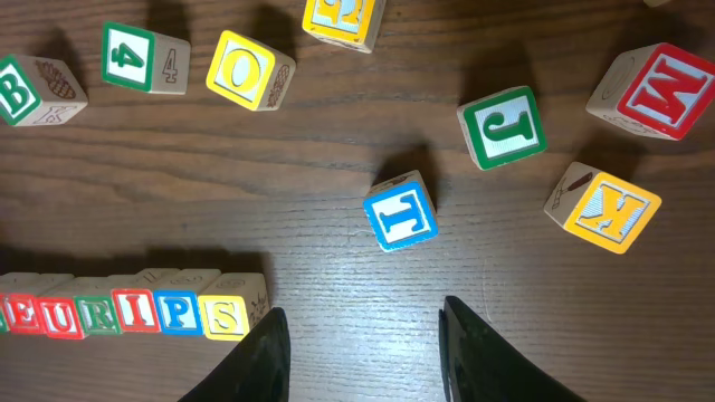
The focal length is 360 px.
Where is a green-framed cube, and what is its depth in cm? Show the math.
Pixel: (499, 121)
Endpoints: (466, 140), (538, 116)
Size in pixels = sqrt((538 - 466)**2 + (140 - 116)**2) = 76 px
Real size ~ 3.2 cm
Depth = focal length * real size / size in pixels = 360 * 3.2 / 76 = 15.2 cm
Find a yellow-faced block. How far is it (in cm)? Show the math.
Pixel: (251, 70)
Endpoints: (213, 59), (286, 88)
Size in pixels = sqrt((286 - 213)**2 + (88 - 59)**2) = 79 px
Real size ~ 3.8 cm
Depth = focal length * real size / size in pixels = 360 * 3.8 / 79 = 17.3 cm
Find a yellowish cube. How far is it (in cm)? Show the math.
Pixel: (601, 208)
Endpoints: (587, 239), (615, 177)
Size in pixels = sqrt((615 - 587)**2 + (239 - 177)**2) = 68 px
Real size ~ 3.0 cm
Depth = focal length * real size / size in pixels = 360 * 3.0 / 68 = 15.9 cm
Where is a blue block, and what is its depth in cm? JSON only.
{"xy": [177, 302], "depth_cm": 21.6}
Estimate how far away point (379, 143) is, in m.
0.202
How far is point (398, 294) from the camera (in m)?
0.223
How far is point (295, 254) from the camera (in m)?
0.228
